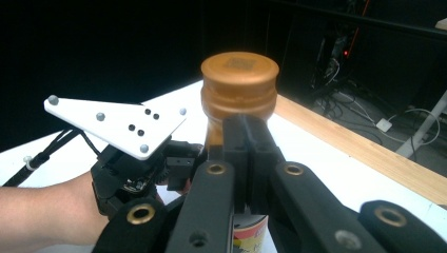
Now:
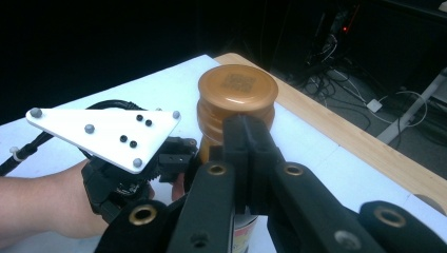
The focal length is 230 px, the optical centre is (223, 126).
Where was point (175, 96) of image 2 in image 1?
hidden
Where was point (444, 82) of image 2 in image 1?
out of view
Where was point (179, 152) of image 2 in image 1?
[187, 156]
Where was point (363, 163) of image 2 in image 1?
[376, 173]
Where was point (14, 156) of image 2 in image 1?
[27, 165]
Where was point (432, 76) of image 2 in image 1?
[440, 92]
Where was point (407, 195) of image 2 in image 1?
[429, 205]
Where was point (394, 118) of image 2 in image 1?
[407, 137]
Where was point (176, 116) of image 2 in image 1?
[183, 113]
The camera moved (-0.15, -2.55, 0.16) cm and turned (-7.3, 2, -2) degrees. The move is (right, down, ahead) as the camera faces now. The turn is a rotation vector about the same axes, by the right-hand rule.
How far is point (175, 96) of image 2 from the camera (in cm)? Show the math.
Same point in image 1: hidden, so can't triangulate
Depth ≈ 48.1 cm
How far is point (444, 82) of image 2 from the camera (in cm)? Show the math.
Same point in image 1: out of view, so can't triangulate
Depth ≈ 122.1 cm
